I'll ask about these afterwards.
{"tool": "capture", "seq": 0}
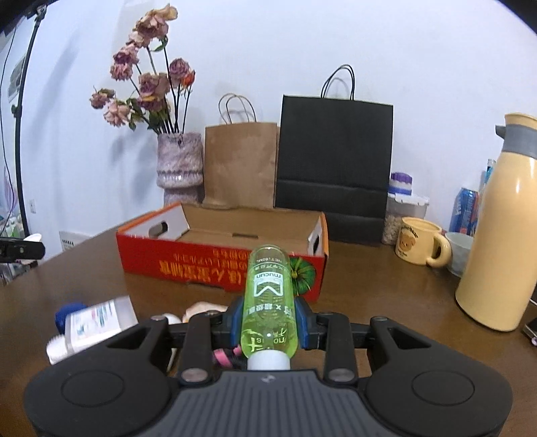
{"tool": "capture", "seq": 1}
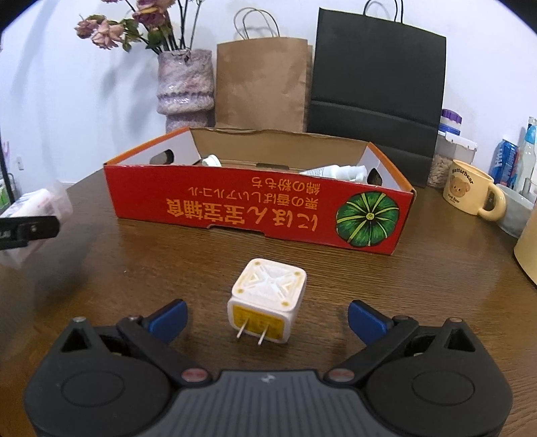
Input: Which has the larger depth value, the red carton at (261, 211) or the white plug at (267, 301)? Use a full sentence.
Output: Measured from the camera, the farther of the red carton at (261, 211) and the white plug at (267, 301) is the red carton.
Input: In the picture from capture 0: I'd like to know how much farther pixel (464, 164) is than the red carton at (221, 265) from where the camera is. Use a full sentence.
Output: Pixel (464, 164) sits deeper in the scene than the red carton at (221, 265), by 7.4 inches.
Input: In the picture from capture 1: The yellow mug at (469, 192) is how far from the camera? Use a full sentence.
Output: As far as I can tell, the yellow mug at (469, 192) is 13.0 inches from the camera.
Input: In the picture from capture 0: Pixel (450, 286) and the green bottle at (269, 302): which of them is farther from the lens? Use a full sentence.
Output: For pixel (450, 286) versus the green bottle at (269, 302), the deeper object is pixel (450, 286).
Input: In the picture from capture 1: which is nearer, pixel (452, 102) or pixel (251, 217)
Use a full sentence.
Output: Looking at pixel (452, 102) and pixel (251, 217), the camera sits closer to pixel (251, 217).
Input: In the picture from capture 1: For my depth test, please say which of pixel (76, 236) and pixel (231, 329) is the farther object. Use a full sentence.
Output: Depth comparison of pixel (76, 236) and pixel (231, 329): the farther is pixel (76, 236).
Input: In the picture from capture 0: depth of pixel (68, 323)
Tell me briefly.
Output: The depth at pixel (68, 323) is 7.1 inches.
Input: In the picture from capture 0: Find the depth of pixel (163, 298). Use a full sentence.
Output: From where the picture was taken, pixel (163, 298) is about 12.4 inches away.
